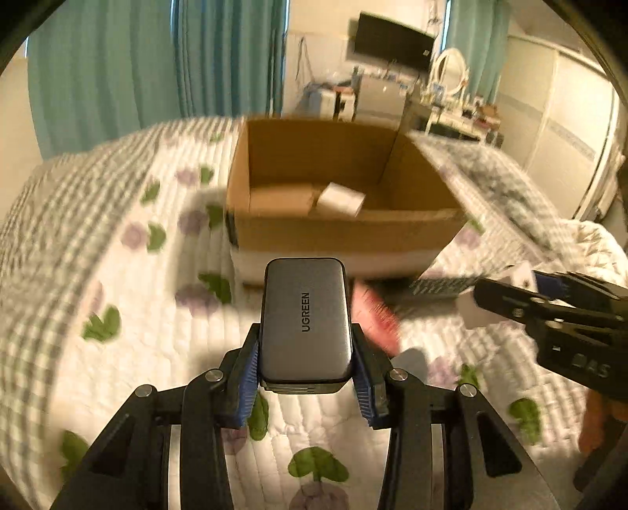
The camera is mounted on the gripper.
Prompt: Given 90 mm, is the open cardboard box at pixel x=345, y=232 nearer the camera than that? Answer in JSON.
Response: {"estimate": false}

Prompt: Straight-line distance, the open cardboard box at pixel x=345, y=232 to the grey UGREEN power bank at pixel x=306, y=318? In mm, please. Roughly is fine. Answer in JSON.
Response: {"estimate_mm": 89}

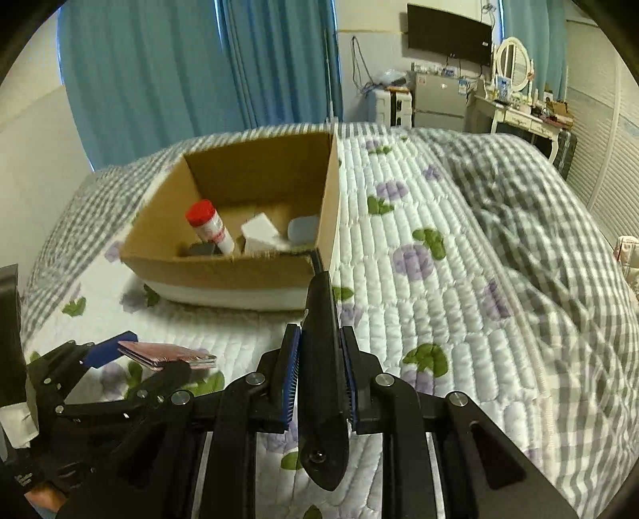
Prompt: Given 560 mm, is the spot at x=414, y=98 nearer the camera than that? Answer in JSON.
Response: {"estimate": false}

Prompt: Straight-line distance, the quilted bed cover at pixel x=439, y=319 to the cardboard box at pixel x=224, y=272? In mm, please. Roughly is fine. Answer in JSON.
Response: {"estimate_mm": 184}

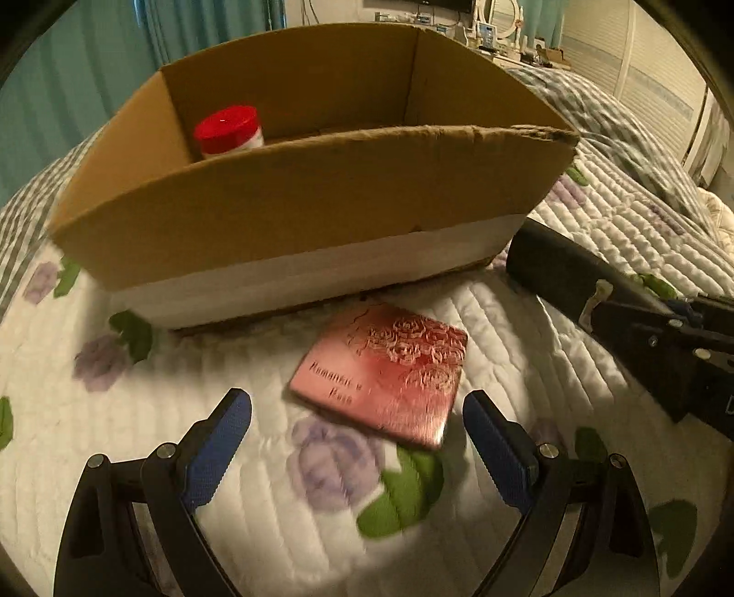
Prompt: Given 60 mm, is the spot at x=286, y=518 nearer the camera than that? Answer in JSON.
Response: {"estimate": false}

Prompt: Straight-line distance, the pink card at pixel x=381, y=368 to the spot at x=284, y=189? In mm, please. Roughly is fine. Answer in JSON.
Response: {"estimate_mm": 84}

